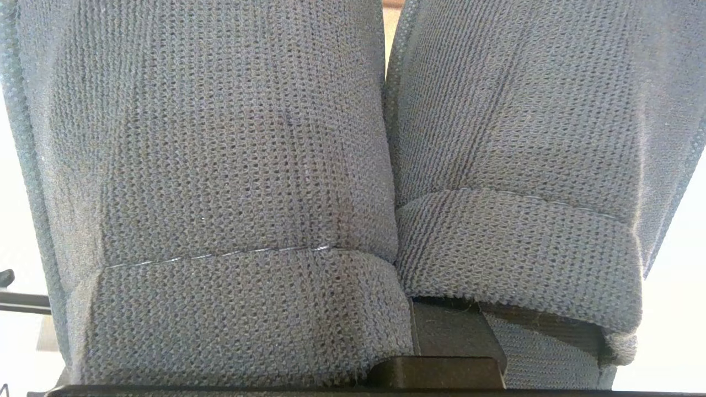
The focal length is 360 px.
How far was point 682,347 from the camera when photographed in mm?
591

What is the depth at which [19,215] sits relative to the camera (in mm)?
560

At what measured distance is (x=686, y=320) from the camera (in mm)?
592

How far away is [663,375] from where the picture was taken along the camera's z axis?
58.3 cm
